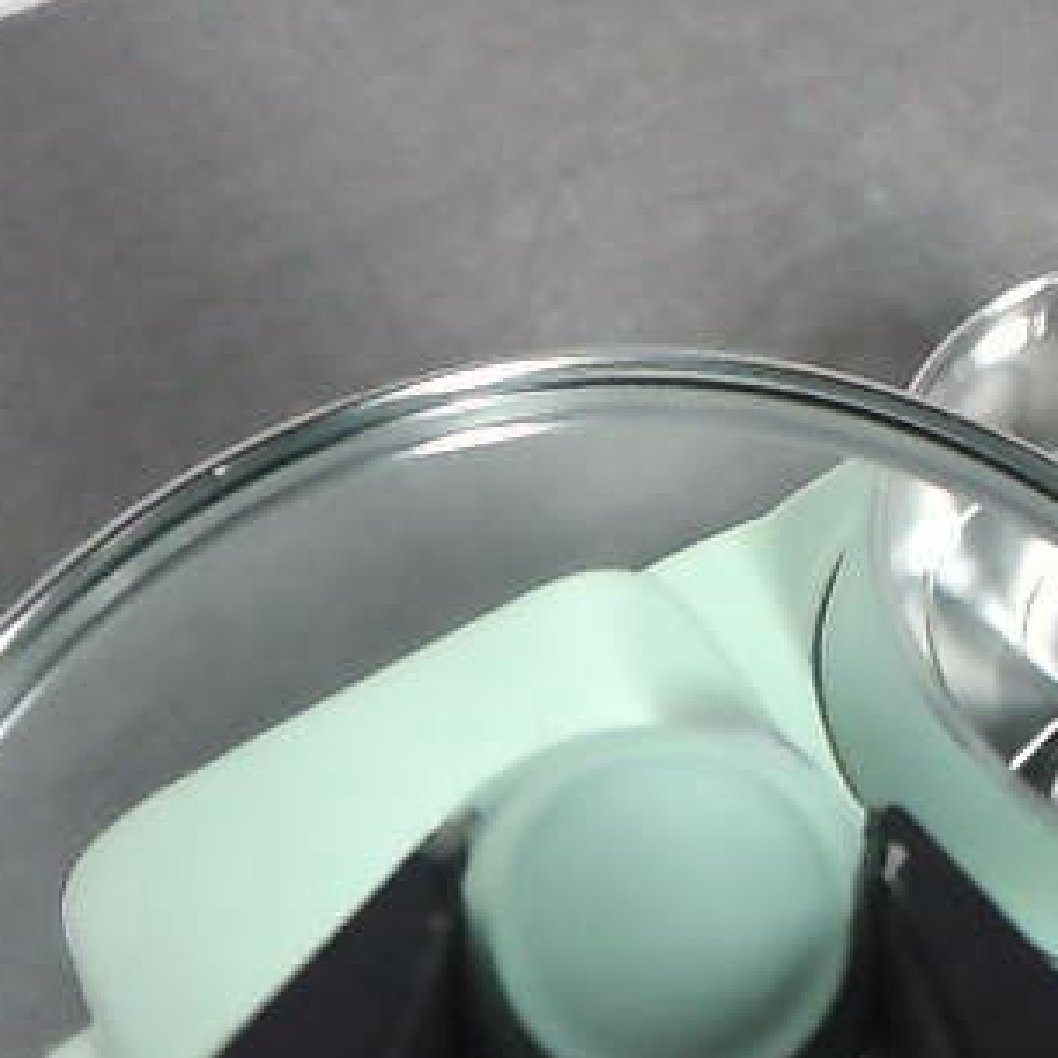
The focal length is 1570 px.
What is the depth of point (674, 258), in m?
0.539
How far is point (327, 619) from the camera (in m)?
0.443
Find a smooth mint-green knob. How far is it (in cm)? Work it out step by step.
Pixel: (660, 882)
Edges: (473, 950), (848, 950)
Span in the image = 848 - 473 = 375 px
True span ≈ 2.6 cm
Depth = focal length * true span / span in the image = 1570 * 2.6 / 375 = 10.9 cm
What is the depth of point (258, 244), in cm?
52.6
